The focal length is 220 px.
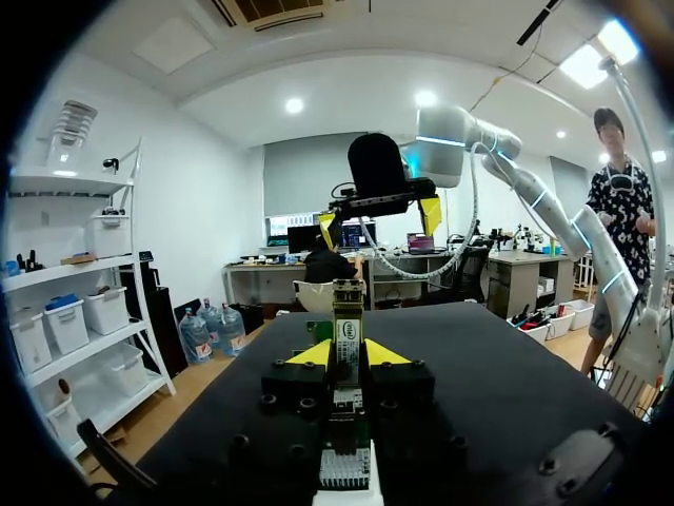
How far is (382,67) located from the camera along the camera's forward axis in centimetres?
144.3

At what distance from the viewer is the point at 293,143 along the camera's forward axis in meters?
3.078

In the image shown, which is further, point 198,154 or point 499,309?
point 198,154

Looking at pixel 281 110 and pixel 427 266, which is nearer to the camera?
pixel 281 110

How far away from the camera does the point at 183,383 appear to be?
1.137m

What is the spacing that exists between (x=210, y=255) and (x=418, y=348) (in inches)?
101.81

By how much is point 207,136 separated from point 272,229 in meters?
1.776

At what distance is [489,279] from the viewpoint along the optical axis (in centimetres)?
187.9

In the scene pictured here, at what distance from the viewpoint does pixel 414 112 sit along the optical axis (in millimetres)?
2279

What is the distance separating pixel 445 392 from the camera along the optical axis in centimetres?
28.1

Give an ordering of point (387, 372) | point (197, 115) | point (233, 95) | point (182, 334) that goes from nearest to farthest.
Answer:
point (387, 372) < point (182, 334) < point (233, 95) < point (197, 115)

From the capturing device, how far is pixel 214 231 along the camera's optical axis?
2371 millimetres

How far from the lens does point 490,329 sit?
0.460 metres

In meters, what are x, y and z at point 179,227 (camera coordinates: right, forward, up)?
(-1.733, 1.796, 0.315)

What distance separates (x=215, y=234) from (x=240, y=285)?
0.864 m

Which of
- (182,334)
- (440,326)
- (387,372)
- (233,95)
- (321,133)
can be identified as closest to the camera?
(387,372)

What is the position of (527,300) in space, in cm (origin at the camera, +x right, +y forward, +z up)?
(166.2, 152.4, -40.0)

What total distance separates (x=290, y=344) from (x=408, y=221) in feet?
9.237

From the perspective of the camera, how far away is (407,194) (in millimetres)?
256

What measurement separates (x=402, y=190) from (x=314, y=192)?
305.2cm

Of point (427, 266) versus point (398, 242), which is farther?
point (398, 242)

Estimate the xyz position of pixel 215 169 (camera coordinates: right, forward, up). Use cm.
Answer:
(-168.8, 231.0, 113.2)

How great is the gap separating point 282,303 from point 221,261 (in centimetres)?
119.8
